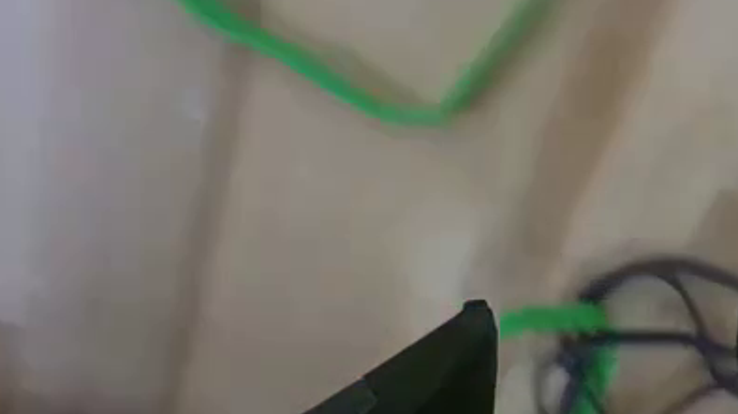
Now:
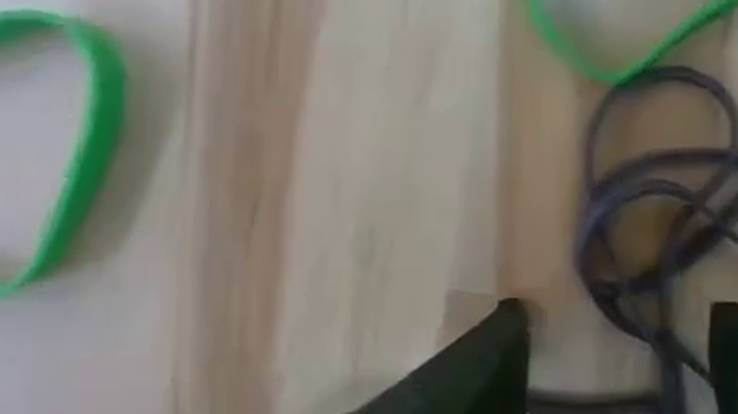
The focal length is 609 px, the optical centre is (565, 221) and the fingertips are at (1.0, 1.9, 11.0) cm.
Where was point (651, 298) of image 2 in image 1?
out of view
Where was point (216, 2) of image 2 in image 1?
out of view
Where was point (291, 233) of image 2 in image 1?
[622, 123]
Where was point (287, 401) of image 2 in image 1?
[571, 251]
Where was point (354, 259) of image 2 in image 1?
[656, 156]
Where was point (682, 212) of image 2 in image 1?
out of view
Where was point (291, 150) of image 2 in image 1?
[647, 57]
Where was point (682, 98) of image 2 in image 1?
out of view
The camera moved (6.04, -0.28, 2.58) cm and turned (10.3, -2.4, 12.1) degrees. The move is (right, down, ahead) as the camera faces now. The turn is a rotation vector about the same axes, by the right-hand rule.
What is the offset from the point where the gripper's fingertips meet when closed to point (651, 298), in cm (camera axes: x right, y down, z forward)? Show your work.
Match in image 1: out of view, so can't triangulate
Estimated depth ≈ 11.1 cm
Right of the camera = (x - centre x) × depth / focal length = (651 - 565) × 11.1 / 609 = 1.6 cm
Down from the camera = (y - centre y) × depth / focal length = (298 - 221) × 11.1 / 609 = 1.4 cm
Offset = (right, down, depth) - fingertips = (1.6, 1.4, 11.1) - (1.0, 1.9, 11.0) = (0.6, -0.5, 0.1) cm
Between the fingers? yes
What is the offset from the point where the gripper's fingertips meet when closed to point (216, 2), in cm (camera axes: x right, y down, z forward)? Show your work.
Match in image 1: out of view, so can't triangulate
Estimated depth ≈ 9.0 cm
Right of the camera = (x - centre x) × depth / focal length = (216 - 565) × 9.0 / 609 = -5.2 cm
Down from the camera = (y - centre y) × depth / focal length = (2 - 221) × 9.0 / 609 = -3.2 cm
Offset = (right, down, depth) - fingertips = (-5.2, -3.2, 9.0) - (1.0, 1.9, 11.0) = (-6.2, -5.1, -2.0) cm
Between the fingers? no
